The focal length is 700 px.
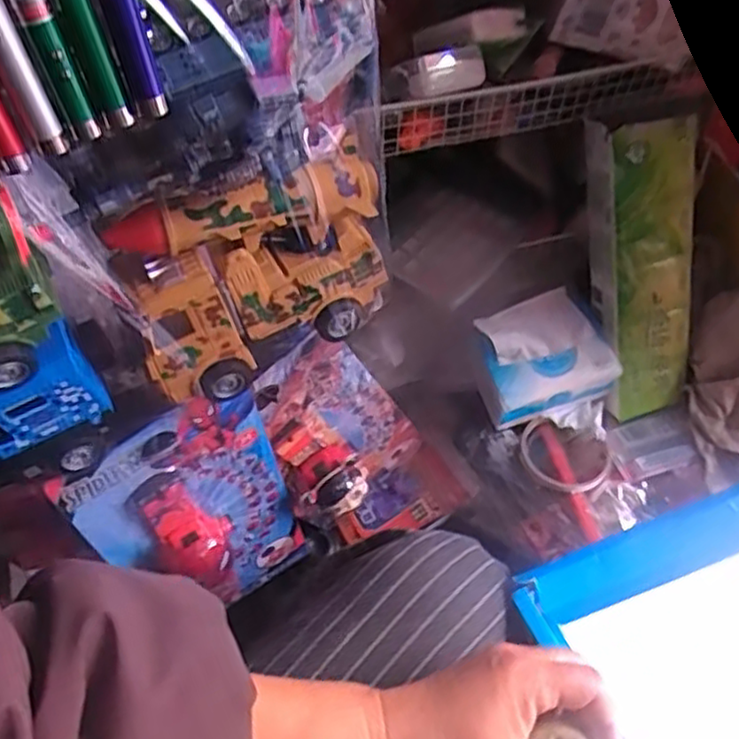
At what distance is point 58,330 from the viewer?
34.0 cm

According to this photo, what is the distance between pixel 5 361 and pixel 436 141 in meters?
0.36

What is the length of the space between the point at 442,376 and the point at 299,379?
0.24 meters

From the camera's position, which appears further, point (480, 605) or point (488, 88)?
point (488, 88)

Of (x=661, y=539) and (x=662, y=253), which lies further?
(x=662, y=253)

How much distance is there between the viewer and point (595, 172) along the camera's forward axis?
58.1 cm

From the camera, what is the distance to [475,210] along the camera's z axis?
637 mm

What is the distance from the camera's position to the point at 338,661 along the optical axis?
406 mm

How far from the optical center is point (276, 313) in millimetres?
398

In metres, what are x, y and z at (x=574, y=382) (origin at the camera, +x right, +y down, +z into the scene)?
(0.185, 0.012, 0.637)

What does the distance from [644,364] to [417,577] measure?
0.34m

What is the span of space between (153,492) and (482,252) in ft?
1.13

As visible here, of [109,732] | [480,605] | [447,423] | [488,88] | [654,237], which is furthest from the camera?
[447,423]

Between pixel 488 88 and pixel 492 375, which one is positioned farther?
pixel 492 375

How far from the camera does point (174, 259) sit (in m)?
0.37

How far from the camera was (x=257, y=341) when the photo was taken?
40.6 cm

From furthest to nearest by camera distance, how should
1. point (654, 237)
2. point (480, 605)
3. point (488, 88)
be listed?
point (654, 237) > point (488, 88) > point (480, 605)

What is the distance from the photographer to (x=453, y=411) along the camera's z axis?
2.444ft

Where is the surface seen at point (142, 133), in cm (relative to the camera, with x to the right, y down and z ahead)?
(-9.1, -9.5, 28.3)

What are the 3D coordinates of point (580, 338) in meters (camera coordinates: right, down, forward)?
(0.195, -0.028, 0.649)

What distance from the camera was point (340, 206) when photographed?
15.02 inches

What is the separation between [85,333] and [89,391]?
45 millimetres

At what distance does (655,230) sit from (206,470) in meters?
0.42
